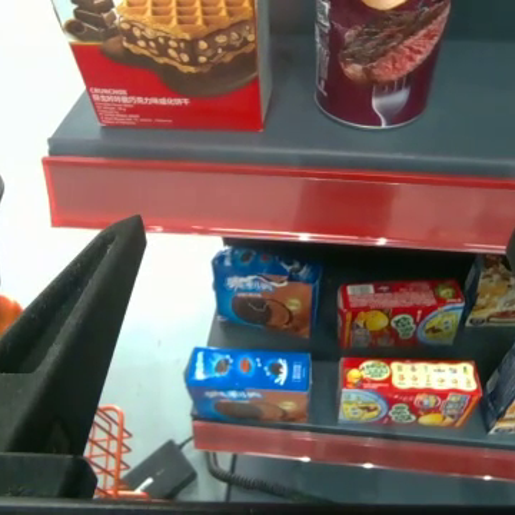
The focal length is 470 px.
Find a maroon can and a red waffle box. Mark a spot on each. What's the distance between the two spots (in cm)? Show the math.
Maroon can: pixel (379, 35), depth ≈ 21.6 cm
Red waffle box: pixel (172, 55), depth ≈ 22.5 cm
Gap across the image ≈ 9.8 cm
Depth gap = 22.5 − 21.6 = 0.9 cm
Straight-line distance = √(gap across the image² + depth gap²) = √(9.8² + 0.9²) = 9.8 cm
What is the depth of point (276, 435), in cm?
54.3
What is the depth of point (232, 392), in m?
0.495
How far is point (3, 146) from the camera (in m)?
1.714
